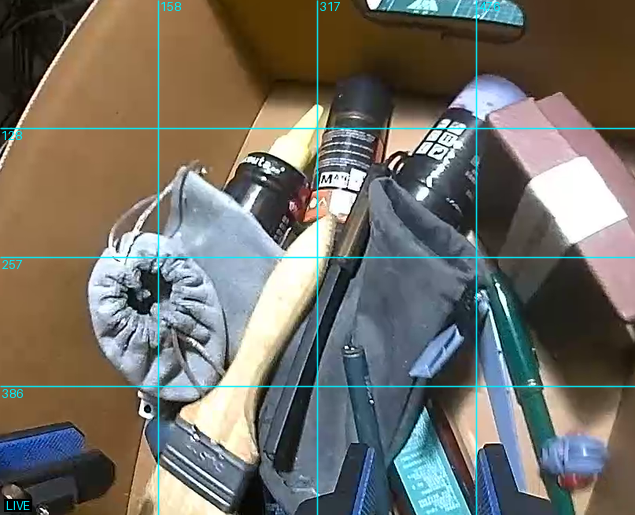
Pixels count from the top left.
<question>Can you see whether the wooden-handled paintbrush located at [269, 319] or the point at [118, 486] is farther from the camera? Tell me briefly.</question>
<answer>It's the point at [118, 486].</answer>
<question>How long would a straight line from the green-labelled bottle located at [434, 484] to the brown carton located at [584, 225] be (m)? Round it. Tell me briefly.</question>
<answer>I get 0.12 meters.</answer>
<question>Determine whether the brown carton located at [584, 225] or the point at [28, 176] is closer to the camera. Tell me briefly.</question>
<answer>Pretty sure it's the brown carton located at [584, 225].</answer>
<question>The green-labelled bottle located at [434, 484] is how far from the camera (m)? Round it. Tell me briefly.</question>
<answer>Close to 0.18 meters.</answer>
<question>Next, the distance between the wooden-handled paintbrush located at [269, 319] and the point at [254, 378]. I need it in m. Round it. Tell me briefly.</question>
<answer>Around 0.03 meters, point to point.</answer>
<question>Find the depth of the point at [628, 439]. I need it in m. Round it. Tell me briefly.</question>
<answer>The depth is 0.16 meters.</answer>
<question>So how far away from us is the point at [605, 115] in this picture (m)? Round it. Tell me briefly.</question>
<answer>That's 0.22 meters.</answer>
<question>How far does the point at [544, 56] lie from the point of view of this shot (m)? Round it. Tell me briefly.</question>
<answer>The point at [544, 56] sits about 0.21 meters away.</answer>
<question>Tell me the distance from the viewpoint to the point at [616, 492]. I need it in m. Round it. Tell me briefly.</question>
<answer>Somewhere near 0.15 meters.</answer>
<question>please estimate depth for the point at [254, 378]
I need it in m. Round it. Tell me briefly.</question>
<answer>Roughly 0.21 meters.</answer>
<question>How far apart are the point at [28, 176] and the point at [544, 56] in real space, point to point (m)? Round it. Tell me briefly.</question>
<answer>Roughly 0.25 meters in a straight line.</answer>
